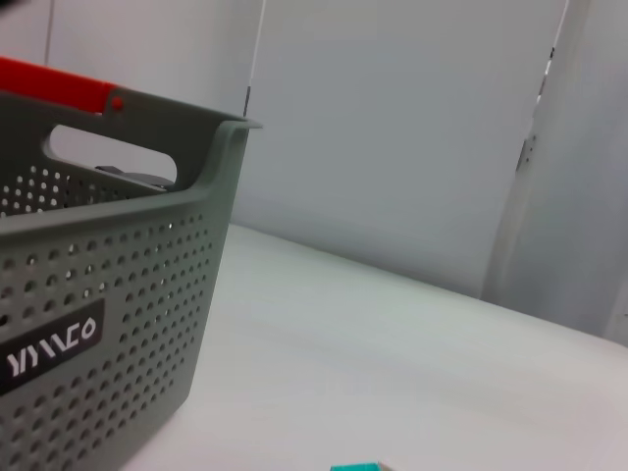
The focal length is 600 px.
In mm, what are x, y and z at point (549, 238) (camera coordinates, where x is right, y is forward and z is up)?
(336, 842, 1)

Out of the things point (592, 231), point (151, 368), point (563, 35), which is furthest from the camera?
point (592, 231)

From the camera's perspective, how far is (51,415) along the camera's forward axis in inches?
9.73

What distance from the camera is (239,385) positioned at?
0.440 m

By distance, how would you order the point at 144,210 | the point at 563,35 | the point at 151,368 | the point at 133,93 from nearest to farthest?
the point at 144,210 < the point at 151,368 < the point at 133,93 < the point at 563,35

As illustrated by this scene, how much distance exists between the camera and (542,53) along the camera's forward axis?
2.484ft

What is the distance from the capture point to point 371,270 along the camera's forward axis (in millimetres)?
815

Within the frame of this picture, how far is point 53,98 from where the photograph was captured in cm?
43.2

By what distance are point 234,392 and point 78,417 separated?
172mm

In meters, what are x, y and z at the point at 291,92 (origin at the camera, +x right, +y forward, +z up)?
(-0.023, 0.856, 0.210)

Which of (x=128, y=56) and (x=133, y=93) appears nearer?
(x=133, y=93)

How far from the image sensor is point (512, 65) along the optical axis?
76.7 centimetres

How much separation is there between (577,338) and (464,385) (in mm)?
272

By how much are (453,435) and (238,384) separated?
0.528ft

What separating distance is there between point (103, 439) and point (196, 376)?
5.86 inches

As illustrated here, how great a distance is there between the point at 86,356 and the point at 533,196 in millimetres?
688

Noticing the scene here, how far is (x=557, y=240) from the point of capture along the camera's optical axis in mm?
849

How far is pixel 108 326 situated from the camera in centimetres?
26.8

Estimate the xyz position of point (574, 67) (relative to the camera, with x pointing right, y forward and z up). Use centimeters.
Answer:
(34.2, 77.5, 22.2)

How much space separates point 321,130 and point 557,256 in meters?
0.381

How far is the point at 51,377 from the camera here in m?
0.241

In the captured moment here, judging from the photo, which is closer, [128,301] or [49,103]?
[128,301]

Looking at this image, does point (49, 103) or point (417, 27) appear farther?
point (417, 27)
